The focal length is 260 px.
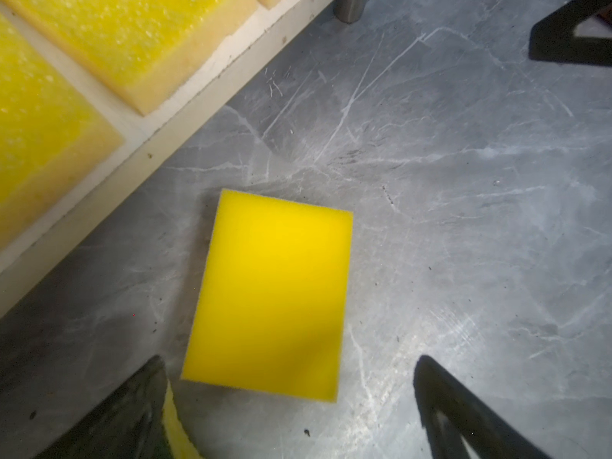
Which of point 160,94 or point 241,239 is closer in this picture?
point 160,94

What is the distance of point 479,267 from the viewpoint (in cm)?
17.1

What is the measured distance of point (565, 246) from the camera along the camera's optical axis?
7.16 inches

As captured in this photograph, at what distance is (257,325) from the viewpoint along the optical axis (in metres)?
0.118

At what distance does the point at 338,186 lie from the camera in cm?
17.1

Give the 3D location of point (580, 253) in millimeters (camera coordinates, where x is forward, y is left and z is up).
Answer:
(182, -181, -15)

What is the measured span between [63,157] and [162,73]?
42 mm

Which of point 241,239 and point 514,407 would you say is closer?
point 241,239

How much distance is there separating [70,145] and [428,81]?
0.727 ft

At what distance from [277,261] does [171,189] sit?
86mm

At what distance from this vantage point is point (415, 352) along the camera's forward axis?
0.509 feet

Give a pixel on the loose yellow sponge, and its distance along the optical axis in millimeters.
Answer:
(271, 294), 122 millimeters

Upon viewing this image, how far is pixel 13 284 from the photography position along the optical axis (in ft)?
0.281

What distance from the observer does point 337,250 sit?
13.0cm

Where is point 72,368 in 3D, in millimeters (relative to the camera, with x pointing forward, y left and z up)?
(130, 124, -69)

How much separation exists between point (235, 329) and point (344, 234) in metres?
0.067

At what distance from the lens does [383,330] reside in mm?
155
